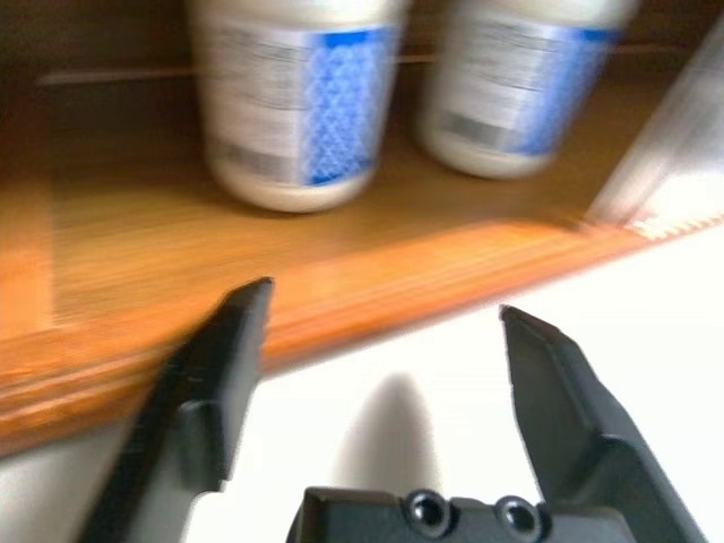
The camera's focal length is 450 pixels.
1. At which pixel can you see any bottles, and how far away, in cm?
<296, 102>, 12.3 centimeters
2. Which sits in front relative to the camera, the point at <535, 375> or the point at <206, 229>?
point at <535, 375>
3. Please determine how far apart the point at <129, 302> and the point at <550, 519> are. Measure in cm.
10.8
